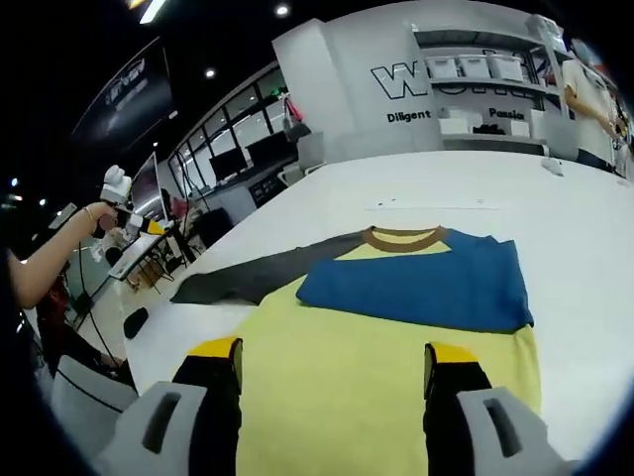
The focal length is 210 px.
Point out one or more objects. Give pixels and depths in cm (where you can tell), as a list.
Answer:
- dark sleeve (248, 280): 35.6 cm
- white table (594, 248)
- shirt (396, 347): 17.9 cm

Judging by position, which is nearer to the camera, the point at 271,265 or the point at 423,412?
the point at 423,412

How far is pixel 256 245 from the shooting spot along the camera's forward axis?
0.478m

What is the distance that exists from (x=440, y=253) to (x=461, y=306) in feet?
0.309

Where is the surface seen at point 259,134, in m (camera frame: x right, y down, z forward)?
(-1.327, -2.168, 3.397)

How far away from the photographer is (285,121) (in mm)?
2235

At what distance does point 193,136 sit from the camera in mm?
3979

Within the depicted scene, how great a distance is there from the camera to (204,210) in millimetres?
2576

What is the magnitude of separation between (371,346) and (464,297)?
116 mm

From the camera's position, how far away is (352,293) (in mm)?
256

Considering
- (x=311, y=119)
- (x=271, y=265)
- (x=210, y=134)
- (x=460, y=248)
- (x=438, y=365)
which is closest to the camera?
(x=438, y=365)

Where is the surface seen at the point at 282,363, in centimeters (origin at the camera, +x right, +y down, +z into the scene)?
(-5.0, 12.4, 19.9)

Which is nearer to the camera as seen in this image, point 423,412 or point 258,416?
point 423,412

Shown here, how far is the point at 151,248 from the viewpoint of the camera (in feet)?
1.502

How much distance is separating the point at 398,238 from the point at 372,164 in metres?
0.620

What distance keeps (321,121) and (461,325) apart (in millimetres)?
2621

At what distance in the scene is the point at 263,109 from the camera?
10.005 feet

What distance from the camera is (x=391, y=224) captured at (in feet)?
1.227
